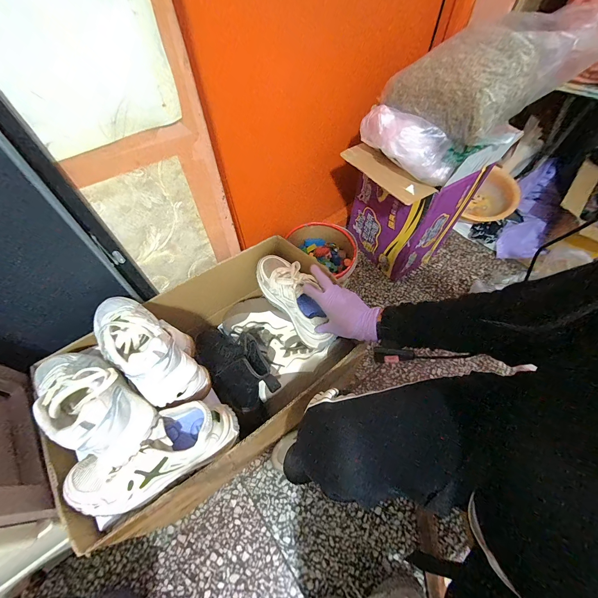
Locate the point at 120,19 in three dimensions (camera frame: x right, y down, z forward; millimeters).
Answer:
(-215, -336, 340)

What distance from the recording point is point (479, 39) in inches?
21.50

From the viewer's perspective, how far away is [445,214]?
2.702 feet

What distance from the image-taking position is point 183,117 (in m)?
0.447

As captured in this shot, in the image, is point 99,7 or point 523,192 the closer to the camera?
point 99,7

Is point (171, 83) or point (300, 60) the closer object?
point (171, 83)

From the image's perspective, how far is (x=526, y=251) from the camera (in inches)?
40.65

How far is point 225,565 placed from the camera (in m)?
0.624

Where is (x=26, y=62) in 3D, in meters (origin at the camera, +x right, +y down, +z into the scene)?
(-0.310, -0.269, 0.321)

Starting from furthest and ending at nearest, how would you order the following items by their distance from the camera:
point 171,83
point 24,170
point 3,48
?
point 171,83, point 24,170, point 3,48

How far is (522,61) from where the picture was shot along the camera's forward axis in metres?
0.524

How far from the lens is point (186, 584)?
609 mm

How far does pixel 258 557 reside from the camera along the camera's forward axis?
627 mm

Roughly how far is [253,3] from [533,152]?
106.5cm

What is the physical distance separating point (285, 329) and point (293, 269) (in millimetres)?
154

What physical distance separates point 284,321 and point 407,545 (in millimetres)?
576

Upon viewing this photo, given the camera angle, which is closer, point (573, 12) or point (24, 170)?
point (24, 170)

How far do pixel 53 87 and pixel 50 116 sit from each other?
0.034 meters

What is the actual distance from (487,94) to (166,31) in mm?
541

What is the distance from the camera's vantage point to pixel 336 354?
2.125 ft

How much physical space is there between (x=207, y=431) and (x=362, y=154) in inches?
29.11

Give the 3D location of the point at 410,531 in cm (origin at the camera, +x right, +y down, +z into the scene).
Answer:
(25.7, 53.5, 65.1)

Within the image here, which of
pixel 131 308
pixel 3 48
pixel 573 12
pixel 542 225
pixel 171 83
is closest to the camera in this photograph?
pixel 3 48
